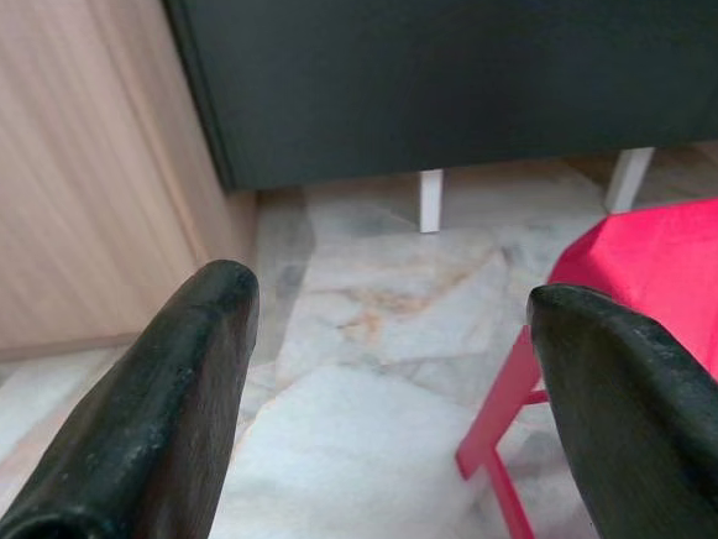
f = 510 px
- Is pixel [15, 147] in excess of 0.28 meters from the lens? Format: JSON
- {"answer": true}
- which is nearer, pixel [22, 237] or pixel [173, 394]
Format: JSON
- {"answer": "pixel [173, 394]"}
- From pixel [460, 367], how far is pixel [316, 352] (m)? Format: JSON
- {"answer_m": 0.235}
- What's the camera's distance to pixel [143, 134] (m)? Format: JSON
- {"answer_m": 0.540}
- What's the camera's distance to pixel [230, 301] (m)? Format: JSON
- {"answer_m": 0.085}
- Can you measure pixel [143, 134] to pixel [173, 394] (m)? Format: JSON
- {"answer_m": 0.548}
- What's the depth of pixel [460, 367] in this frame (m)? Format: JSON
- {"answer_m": 0.805}
